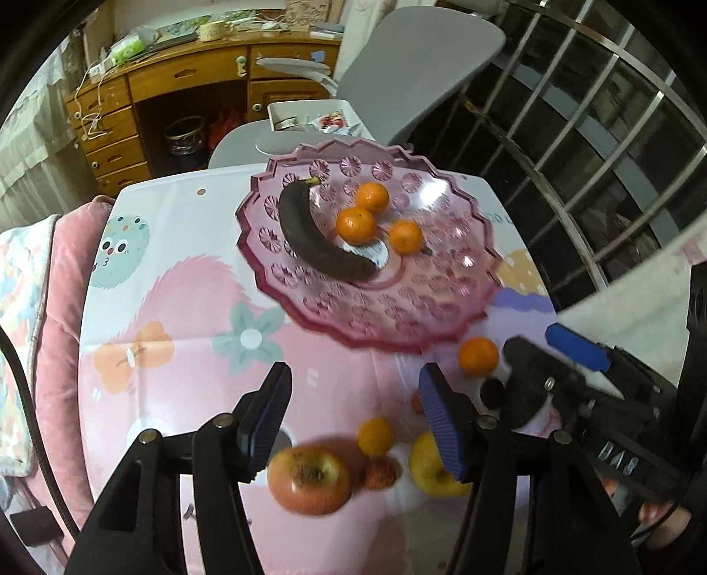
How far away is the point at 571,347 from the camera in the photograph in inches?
5.81

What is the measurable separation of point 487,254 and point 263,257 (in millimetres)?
229

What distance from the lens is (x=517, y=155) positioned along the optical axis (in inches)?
18.30

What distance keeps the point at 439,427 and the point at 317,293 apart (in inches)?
7.13

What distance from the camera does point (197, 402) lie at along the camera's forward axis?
0.682ft

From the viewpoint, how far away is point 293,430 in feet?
0.715

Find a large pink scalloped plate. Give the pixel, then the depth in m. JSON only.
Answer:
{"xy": [353, 309], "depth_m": 0.251}

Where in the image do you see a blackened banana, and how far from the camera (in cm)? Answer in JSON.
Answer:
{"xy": [318, 239], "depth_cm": 25.7}

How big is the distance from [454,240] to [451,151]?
563 millimetres

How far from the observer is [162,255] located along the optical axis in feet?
0.848

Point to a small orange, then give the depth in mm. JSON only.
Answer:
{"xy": [376, 436], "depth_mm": 205}

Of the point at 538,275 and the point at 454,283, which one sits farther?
the point at 538,275

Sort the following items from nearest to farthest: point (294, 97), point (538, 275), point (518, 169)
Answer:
point (538, 275) < point (518, 169) < point (294, 97)

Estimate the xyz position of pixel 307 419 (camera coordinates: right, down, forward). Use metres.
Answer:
(-0.040, 0.106, 0.225)

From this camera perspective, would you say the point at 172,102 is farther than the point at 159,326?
Yes

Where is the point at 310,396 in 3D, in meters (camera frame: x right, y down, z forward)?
(-0.038, 0.087, 0.234)

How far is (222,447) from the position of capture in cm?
6.6

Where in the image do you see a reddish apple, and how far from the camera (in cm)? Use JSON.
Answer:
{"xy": [309, 479], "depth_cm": 15.7}

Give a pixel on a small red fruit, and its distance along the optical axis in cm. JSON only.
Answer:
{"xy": [379, 473], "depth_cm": 19.2}

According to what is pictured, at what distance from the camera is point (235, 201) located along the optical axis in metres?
0.311

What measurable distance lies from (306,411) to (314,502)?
89mm

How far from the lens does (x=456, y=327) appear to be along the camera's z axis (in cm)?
21.5

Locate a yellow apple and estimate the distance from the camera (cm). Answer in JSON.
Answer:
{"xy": [435, 469], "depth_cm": 18.2}
